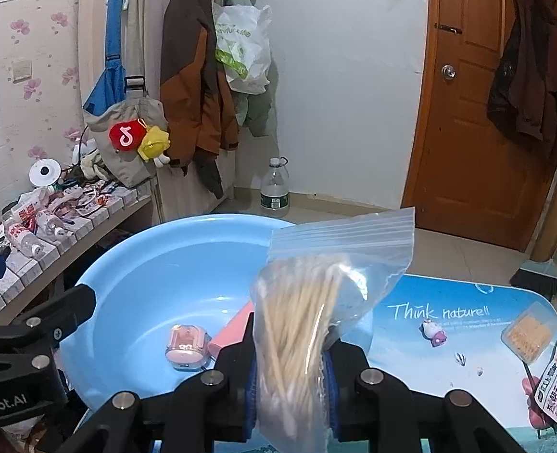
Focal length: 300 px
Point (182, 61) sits 85 cm from the camera.
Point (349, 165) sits 159 cm from the camera.
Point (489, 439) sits 4 cm from the camera.
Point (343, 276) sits 10 cm from the camera.
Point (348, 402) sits 7 cm from the camera.
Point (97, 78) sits 84 cm from the camera.
